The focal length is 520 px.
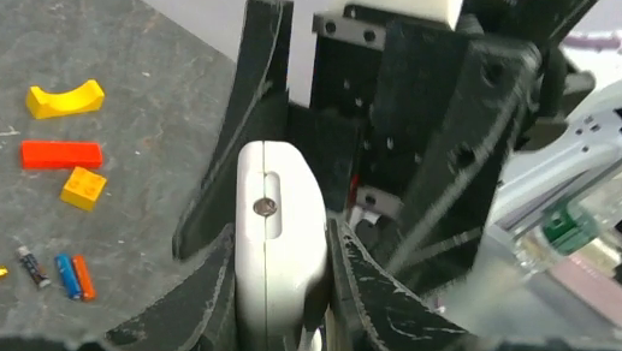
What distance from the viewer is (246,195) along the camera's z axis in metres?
0.12

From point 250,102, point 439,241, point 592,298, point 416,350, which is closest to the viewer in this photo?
point 416,350

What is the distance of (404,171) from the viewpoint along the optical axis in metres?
0.24

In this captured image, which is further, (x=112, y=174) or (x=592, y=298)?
(x=592, y=298)

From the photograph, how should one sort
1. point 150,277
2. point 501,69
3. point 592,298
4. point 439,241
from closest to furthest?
point 501,69
point 439,241
point 150,277
point 592,298

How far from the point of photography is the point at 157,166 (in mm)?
587

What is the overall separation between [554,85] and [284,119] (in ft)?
0.56

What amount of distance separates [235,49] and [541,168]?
1.642 feet

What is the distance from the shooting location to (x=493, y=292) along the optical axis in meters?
0.77

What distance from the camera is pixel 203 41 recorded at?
794mm

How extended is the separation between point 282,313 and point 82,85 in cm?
55.3

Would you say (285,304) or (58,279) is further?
(58,279)

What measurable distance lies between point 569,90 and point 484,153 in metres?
0.17

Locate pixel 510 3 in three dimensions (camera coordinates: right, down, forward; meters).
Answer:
(0.097, -0.085, 0.255)

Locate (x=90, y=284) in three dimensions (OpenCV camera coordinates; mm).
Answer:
(-194, 96, 451)

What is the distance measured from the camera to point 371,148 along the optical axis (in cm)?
24.6

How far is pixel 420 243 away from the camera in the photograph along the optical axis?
0.20 meters

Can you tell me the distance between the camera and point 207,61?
0.77 metres

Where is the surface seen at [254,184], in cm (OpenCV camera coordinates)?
(-1.3, 0.2, 11.6)

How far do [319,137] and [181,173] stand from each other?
0.38 m

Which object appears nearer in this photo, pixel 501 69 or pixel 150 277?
pixel 501 69

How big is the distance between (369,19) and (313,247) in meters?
0.15

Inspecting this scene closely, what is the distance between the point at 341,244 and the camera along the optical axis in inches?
4.66
